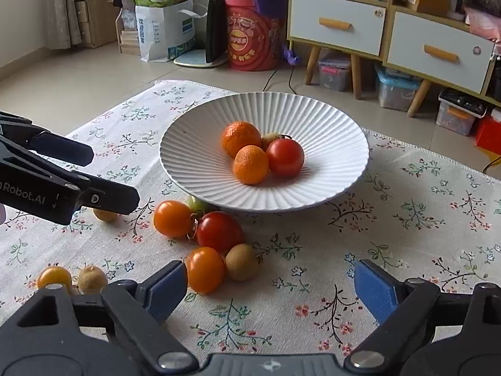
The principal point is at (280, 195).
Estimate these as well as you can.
Taking the camera as the origin, where is the large orange mandarin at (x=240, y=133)? Express it as x, y, z in inches along x right, y down, z forward.

(-1.2, -2.2, 12.7)

